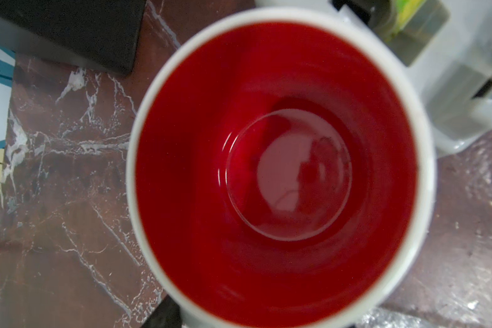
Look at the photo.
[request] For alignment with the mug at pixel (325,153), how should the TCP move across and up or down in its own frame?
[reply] 4.5 cm to the right and 4.5 cm up.
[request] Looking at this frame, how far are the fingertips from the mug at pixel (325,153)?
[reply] 8.2 cm.
